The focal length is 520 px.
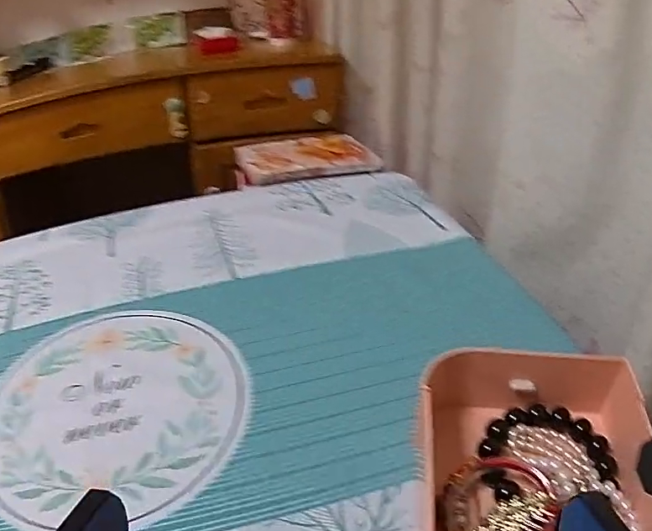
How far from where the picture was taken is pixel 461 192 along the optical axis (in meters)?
0.74

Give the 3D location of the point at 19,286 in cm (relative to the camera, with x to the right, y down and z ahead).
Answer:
(-30.0, 0.9, 44.4)

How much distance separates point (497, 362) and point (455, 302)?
0.410 feet

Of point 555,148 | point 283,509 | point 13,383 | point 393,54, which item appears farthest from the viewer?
point 393,54

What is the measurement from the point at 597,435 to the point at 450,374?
100 millimetres

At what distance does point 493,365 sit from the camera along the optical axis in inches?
11.20

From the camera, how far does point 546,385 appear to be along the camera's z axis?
287 millimetres

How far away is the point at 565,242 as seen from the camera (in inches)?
19.90

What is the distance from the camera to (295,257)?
46.4cm

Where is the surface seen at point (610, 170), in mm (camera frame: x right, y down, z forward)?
(270, -100, 439)

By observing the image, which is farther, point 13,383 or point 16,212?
point 16,212

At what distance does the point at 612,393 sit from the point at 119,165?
111.7 centimetres

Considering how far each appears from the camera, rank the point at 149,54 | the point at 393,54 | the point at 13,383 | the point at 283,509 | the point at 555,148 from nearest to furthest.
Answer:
the point at 283,509 → the point at 13,383 → the point at 555,148 → the point at 393,54 → the point at 149,54

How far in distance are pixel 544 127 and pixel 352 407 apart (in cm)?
34.5

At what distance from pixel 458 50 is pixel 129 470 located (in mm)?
633

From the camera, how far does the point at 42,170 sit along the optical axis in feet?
3.56

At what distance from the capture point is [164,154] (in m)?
1.14

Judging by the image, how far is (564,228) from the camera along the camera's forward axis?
500mm

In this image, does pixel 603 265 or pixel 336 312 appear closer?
pixel 336 312

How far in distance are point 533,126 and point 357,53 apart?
2.391ft

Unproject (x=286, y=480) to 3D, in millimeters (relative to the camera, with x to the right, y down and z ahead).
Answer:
(-22, 117, 265)

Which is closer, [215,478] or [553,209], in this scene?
[215,478]

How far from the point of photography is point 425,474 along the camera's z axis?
21.9 cm
